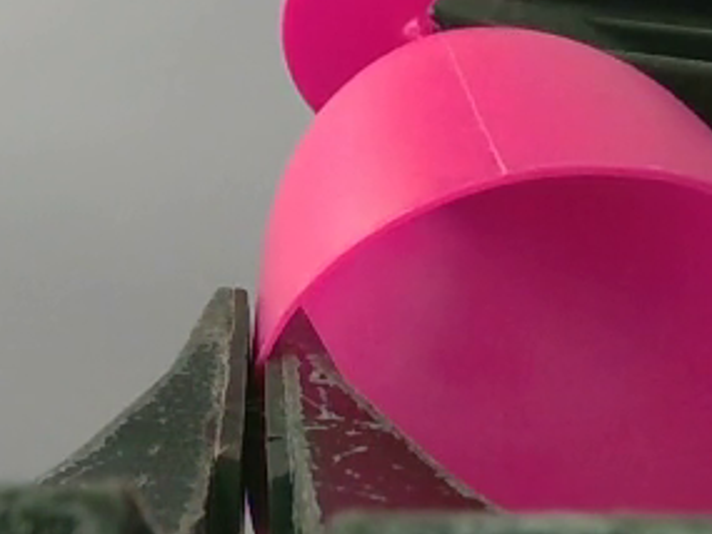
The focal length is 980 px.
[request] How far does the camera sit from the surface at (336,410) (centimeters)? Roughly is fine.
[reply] 10 centimeters
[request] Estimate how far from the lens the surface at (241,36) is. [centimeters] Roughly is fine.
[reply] 72 centimeters
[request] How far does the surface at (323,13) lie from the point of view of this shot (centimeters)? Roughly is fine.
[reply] 26 centimeters
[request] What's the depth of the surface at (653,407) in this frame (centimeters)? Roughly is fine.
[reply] 17 centimeters
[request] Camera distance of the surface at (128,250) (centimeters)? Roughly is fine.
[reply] 71 centimeters
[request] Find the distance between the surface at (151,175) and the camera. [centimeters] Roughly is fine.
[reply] 71 centimeters
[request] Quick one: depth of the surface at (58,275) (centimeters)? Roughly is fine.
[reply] 70 centimeters
